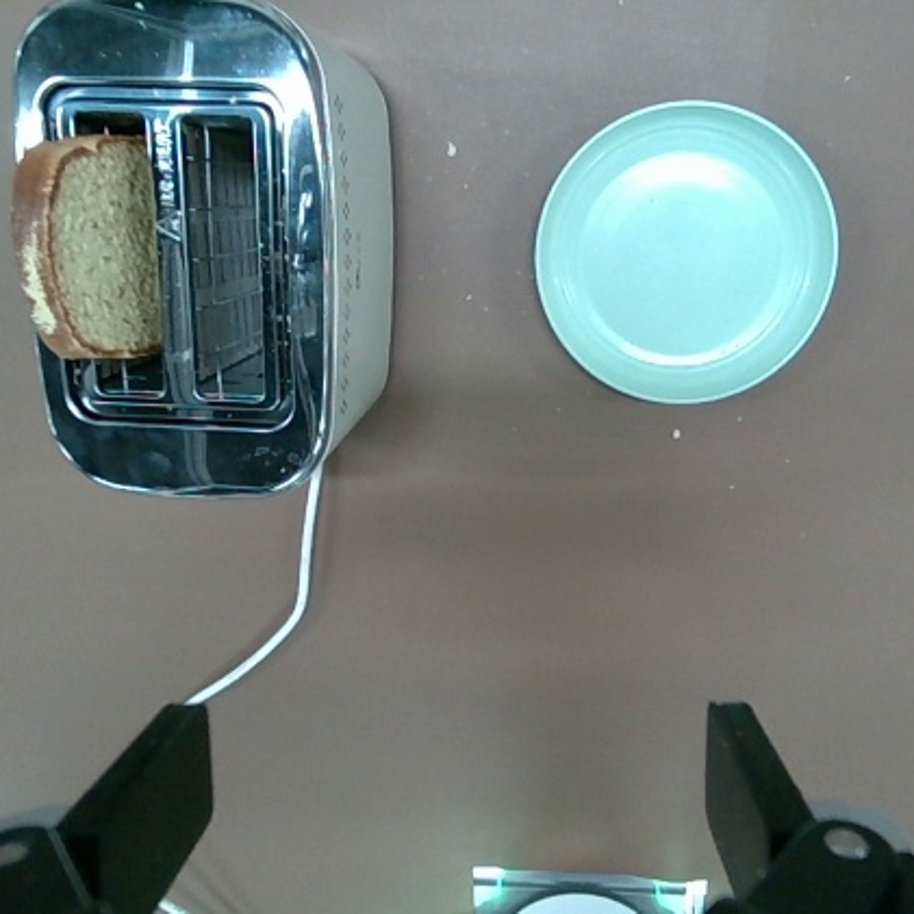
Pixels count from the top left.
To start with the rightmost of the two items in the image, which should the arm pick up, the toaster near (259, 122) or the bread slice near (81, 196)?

the toaster

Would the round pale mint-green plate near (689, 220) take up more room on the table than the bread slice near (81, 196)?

yes

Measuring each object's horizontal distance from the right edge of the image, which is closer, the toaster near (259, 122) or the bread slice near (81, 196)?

the toaster

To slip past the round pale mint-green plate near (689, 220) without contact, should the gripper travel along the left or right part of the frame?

left

